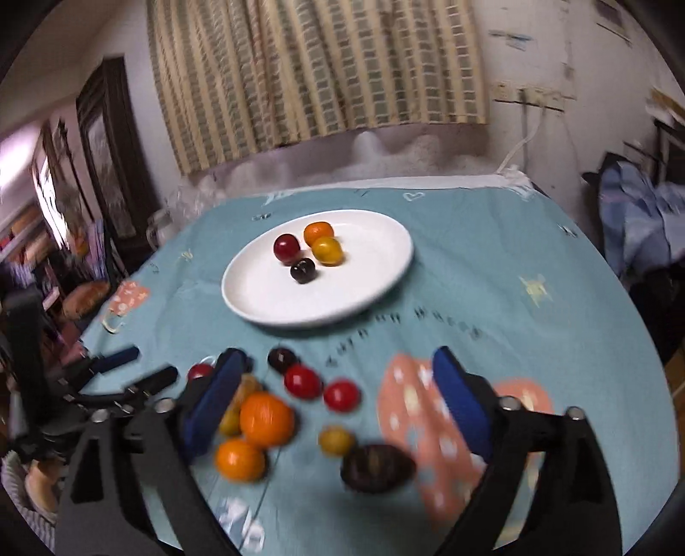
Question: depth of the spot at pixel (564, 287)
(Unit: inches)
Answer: 9

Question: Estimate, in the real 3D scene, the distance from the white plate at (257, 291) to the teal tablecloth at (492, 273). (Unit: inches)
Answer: 12

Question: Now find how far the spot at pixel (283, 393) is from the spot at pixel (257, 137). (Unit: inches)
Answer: 41

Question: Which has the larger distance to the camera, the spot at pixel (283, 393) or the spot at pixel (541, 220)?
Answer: spot at pixel (541, 220)

